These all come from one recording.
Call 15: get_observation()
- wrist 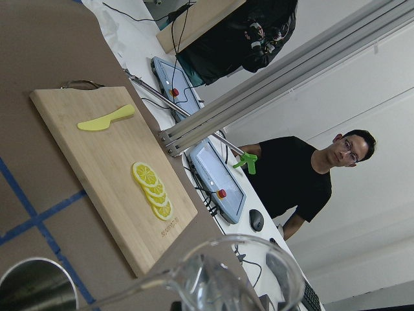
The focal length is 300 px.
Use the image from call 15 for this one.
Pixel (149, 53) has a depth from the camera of 1162 mm.
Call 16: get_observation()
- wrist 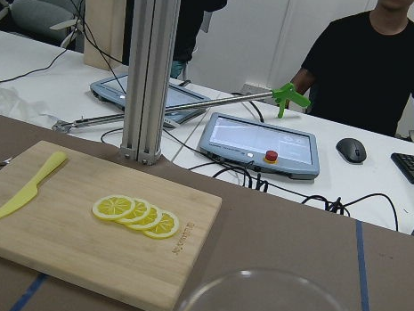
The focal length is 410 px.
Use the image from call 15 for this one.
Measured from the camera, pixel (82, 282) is 393 mm away.
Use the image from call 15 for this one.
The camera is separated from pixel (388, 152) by 2358 mm.
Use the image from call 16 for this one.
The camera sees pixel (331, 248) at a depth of 632 mm.
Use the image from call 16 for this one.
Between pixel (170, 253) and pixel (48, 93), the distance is 792 mm.
